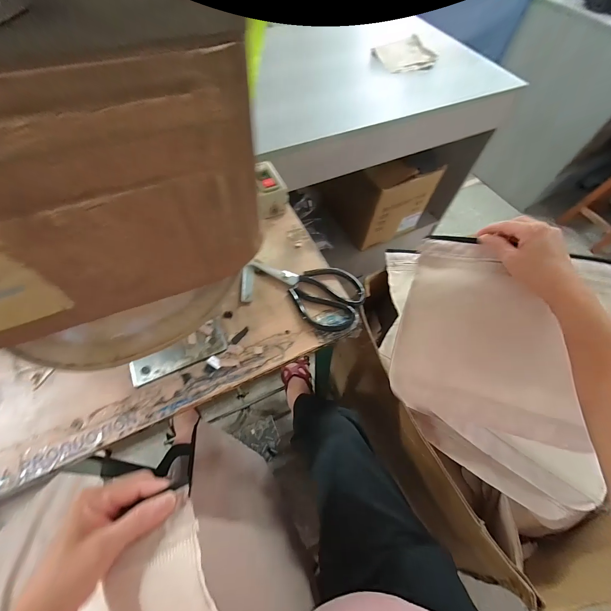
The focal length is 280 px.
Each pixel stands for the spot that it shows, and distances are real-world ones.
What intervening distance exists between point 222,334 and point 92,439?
0.606 feet

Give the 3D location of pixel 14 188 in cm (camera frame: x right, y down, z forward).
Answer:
(-11.5, -4.6, 11.2)

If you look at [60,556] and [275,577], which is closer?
[60,556]

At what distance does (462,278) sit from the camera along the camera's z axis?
420mm

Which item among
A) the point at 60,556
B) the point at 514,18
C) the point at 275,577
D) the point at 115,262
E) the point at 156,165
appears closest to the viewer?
the point at 156,165

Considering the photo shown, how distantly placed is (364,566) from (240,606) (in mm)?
180

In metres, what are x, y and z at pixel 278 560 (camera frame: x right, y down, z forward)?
(-0.044, 0.416, 0.463)

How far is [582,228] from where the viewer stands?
1421 millimetres

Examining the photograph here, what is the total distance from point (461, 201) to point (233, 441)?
5.527 feet

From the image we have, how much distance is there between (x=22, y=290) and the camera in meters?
0.149

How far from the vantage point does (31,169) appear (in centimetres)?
11.0

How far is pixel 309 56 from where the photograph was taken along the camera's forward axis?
2.726 ft

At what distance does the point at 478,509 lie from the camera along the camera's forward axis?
0.538 metres

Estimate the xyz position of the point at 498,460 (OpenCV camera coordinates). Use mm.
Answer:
(324, 260, 474)

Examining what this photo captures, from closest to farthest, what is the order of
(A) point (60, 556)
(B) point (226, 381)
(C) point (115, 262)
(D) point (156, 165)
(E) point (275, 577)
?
(D) point (156, 165) < (C) point (115, 262) < (A) point (60, 556) < (B) point (226, 381) < (E) point (275, 577)

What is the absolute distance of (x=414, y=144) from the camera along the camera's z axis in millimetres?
827

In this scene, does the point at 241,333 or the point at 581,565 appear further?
the point at 581,565

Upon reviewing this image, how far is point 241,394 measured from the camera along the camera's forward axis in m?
0.926

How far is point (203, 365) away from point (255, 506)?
0.327 meters

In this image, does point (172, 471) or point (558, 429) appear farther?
point (172, 471)

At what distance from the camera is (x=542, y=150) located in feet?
4.163

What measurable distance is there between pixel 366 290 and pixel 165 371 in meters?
0.436

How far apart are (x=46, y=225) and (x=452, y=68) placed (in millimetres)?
1084
